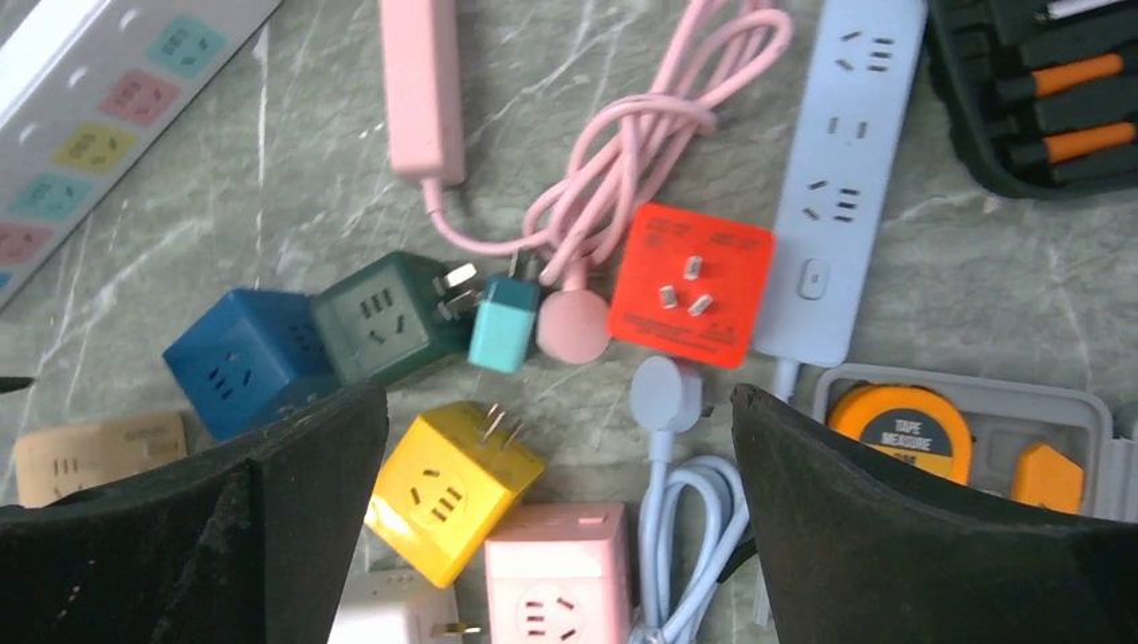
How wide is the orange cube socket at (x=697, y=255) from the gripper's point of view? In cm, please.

6 cm.

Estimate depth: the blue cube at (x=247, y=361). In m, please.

0.29 m.

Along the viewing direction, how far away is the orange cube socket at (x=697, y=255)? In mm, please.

243 mm.

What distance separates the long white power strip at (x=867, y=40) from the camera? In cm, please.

26 cm.

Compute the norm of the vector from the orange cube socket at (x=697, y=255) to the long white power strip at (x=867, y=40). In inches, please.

5 in.

